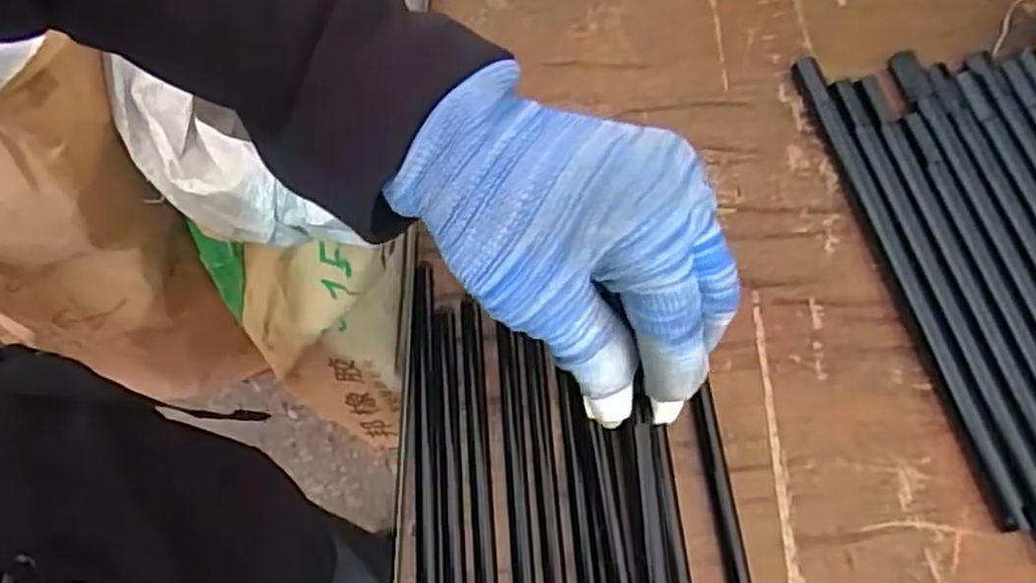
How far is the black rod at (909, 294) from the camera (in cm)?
34.0
